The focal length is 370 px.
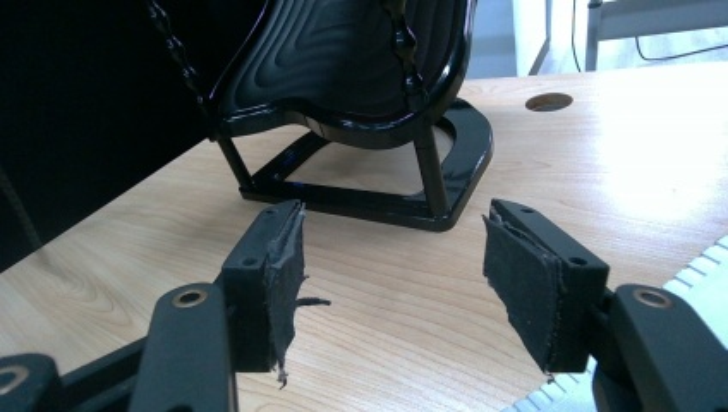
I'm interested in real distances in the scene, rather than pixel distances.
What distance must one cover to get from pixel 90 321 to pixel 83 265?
0.395 ft

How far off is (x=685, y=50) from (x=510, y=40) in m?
0.877

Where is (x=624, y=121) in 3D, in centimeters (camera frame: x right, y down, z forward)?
(25.3, -8.2, 35.9)

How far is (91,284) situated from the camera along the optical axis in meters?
0.396

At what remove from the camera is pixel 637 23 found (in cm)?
142.0

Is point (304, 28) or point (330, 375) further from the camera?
point (304, 28)

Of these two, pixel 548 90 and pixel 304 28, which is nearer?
pixel 304 28

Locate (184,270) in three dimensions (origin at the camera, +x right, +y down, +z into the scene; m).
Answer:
(-0.177, 0.064, 0.368)

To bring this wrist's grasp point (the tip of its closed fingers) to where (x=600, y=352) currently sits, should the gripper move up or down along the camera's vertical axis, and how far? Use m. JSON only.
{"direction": "down", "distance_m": 0.021}

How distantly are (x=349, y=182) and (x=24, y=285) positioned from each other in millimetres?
398

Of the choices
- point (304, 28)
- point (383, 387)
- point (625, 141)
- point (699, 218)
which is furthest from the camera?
point (304, 28)

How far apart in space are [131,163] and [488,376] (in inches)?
38.18

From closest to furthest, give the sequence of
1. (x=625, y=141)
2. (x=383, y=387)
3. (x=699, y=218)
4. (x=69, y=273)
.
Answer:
(x=383, y=387), (x=699, y=218), (x=625, y=141), (x=69, y=273)

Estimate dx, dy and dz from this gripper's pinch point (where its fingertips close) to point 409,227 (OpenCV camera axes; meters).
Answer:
(0.031, 0.012, 0.211)

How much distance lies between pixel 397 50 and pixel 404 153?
7.84 inches

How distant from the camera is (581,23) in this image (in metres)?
1.615

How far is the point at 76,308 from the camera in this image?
0.368 meters

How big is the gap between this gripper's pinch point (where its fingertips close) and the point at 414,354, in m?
0.146

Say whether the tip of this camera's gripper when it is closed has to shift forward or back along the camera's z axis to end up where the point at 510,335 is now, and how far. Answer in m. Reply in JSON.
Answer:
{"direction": "forward", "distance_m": 0.109}

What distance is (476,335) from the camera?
0.228 metres

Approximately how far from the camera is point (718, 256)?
0.112 m

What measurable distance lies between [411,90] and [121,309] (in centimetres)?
32.6

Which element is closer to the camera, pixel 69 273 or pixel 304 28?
pixel 304 28

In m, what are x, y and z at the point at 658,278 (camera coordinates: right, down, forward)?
(0.178, 0.044, 0.224)

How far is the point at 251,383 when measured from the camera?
24.4 centimetres

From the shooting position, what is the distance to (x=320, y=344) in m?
0.254

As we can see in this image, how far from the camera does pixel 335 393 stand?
0.223 m
